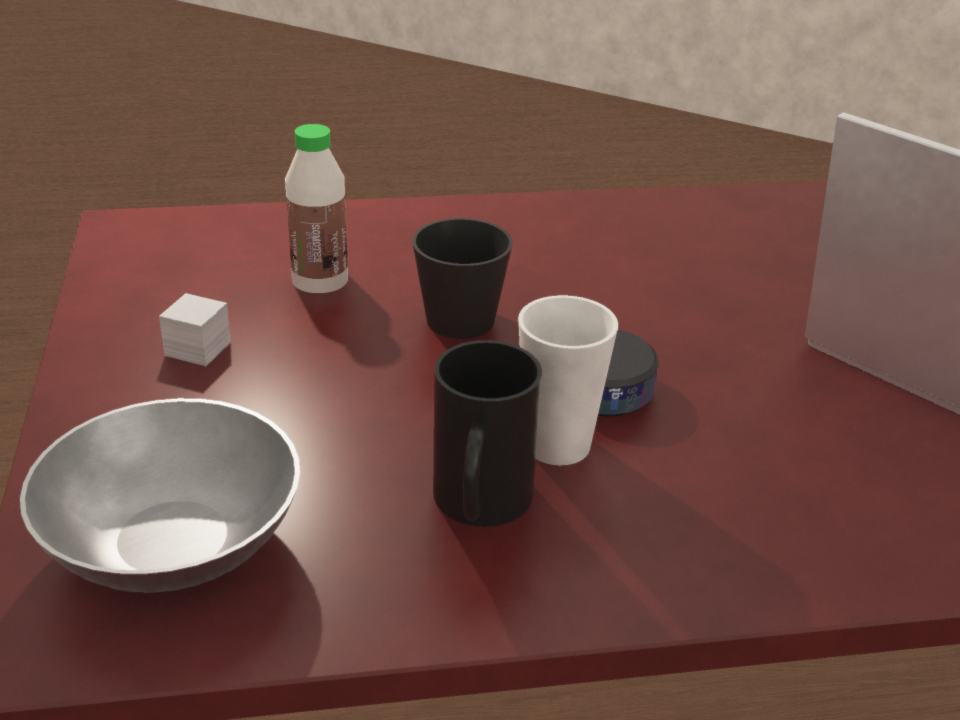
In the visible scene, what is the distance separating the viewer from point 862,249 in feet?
3.04

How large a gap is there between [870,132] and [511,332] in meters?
0.34

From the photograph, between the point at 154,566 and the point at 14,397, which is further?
the point at 14,397

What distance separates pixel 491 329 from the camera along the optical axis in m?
1.03

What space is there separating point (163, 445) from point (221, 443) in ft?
0.14

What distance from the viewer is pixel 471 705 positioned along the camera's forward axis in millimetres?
1659

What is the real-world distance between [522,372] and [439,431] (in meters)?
0.07

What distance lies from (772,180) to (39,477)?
267.7cm

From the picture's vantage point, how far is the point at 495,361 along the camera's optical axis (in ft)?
2.69

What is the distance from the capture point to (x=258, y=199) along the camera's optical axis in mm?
2966

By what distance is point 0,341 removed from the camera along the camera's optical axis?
2393 millimetres

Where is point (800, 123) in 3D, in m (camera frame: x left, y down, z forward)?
(-0.930, -0.687, 3.396)

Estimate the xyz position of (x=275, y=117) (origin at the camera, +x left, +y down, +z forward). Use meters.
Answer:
(0.596, -0.707, 3.411)

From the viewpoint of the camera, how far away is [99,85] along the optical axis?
140.85 inches

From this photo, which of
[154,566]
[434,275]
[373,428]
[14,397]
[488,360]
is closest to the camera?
[154,566]

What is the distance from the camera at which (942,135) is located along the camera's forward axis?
3.22 meters

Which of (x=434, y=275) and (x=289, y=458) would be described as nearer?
(x=289, y=458)

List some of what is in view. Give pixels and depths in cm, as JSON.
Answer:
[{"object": "mug", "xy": [485, 432], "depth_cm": 76.9}]
